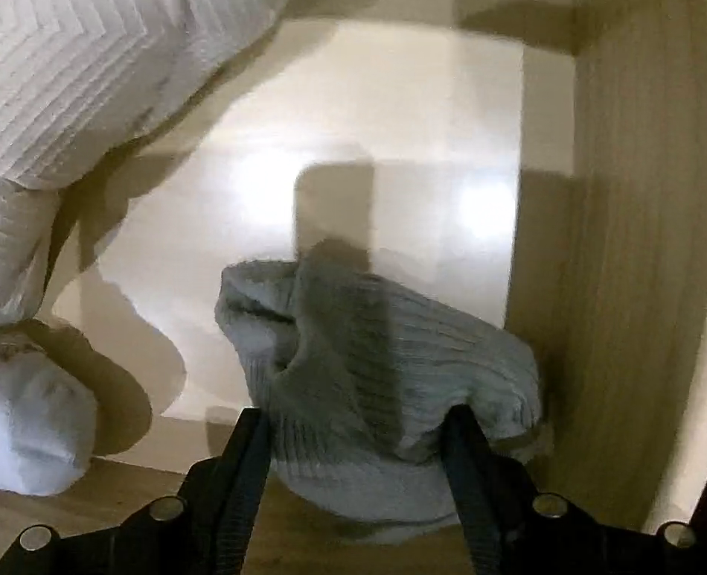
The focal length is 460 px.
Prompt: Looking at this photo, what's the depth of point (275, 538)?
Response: 5.1 inches

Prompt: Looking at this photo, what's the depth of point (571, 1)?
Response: 4.5 inches

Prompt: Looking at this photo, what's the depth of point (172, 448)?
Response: 5.6 inches

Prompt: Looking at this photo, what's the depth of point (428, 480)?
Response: 4.4 inches

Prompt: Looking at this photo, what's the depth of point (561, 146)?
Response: 4.9 inches

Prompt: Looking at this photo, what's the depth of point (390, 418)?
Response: 4.5 inches

